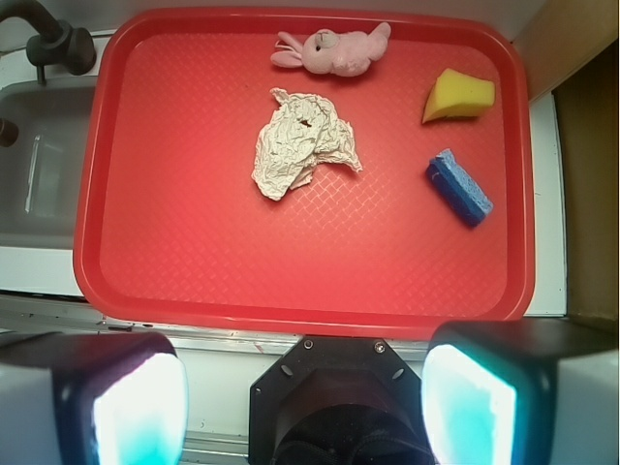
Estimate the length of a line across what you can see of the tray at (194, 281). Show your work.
Physical size ≈ 40.0 cm
Opposite edges: (86, 160), (531, 183)
Apparent size = √((531 − 86)² + (183 − 160)²) = 446 px
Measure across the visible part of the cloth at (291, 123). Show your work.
Physical size ≈ 8.8 cm
Opposite edges: (279, 88), (311, 178)
Apparent size = √((311 − 279)² + (178 − 88)²) = 96 px
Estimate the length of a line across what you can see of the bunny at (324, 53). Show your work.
Physical size ≈ 10.4 cm
Opposite edges: (271, 59), (387, 47)
Apparent size = √((387 − 271)² + (59 − 47)²) = 117 px
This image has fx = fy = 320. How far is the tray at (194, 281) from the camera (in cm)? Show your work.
Depth = focal length × physical size ÷ apparent size = 320 × 40.0 ÷ 446 = 28.7 cm
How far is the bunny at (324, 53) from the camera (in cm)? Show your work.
Depth = focal length × physical size ÷ apparent size = 320 × 10.4 ÷ 117 = 28.4 cm
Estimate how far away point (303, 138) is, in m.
0.26
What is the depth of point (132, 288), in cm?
28.0
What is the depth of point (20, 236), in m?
0.29
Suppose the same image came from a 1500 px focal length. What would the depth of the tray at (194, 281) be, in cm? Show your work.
Depth = focal length × physical size ÷ apparent size = 1500 × 40.0 ÷ 446 = 134.5 cm
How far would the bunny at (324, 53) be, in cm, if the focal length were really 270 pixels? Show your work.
Depth = focal length × physical size ÷ apparent size = 270 × 10.4 ÷ 117 = 24.0 cm
